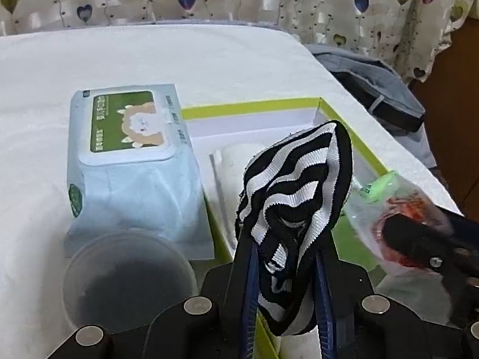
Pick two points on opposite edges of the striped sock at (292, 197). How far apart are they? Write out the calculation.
Actual span ≈ 6.6 cm
Edge pixels: (263, 316), (310, 128)
Span in pixels = √((310 − 263)² + (316 − 128)²) = 194 px
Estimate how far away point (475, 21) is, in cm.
88.9
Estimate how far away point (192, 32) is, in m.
0.506
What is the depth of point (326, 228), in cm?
10.1
